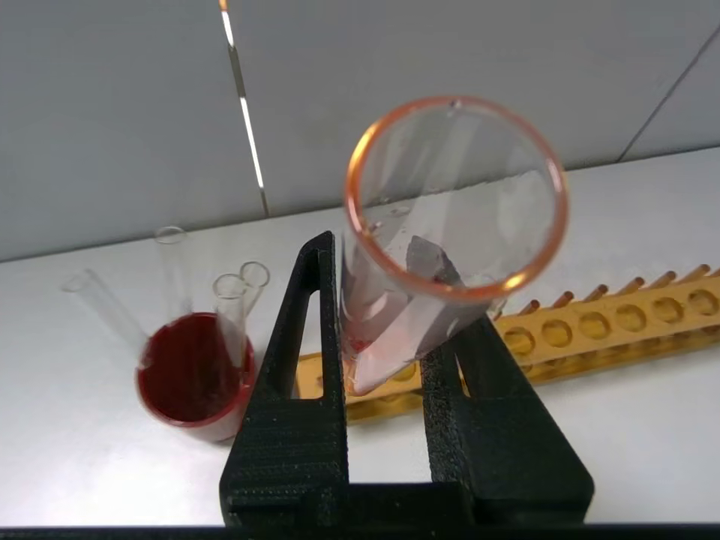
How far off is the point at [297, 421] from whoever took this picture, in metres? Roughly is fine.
0.08 metres

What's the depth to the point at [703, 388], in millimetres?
435 millimetres

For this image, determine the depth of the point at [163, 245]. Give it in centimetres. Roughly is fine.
49 centimetres

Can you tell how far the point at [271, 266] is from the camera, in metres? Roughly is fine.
0.48 metres

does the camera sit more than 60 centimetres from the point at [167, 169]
no

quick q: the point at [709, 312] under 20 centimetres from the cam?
no

